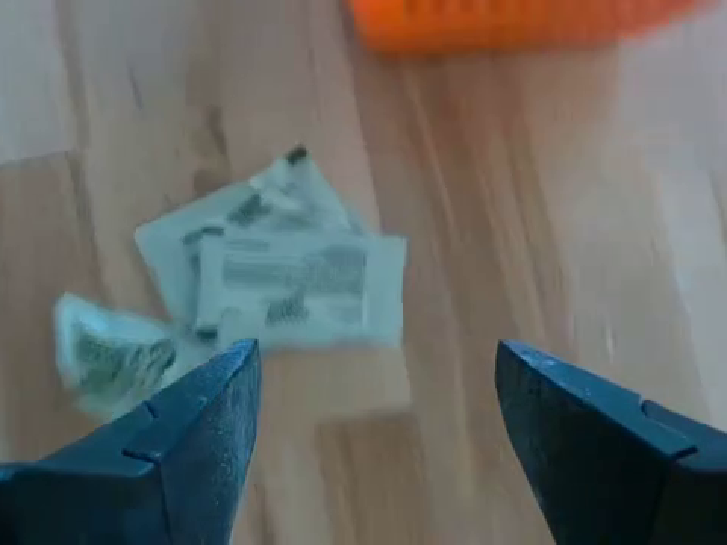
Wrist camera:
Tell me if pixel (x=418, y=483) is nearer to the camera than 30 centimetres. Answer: yep
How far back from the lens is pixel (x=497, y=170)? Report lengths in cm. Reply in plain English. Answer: Pixel (x=497, y=170) lies at roughly 16.0 centimetres from the camera.
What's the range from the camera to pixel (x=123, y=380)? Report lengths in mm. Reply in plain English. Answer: From the lens, pixel (x=123, y=380) is about 149 millimetres away.
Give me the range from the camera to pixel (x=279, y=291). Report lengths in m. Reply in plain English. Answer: The z-distance from the camera to pixel (x=279, y=291) is 0.153 metres.
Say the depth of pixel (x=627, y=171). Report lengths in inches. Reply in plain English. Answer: Pixel (x=627, y=171) sits 6.3 inches from the camera.
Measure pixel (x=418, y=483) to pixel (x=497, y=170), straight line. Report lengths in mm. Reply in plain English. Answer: A straight line from pixel (x=418, y=483) to pixel (x=497, y=170) would be 101 millimetres long.
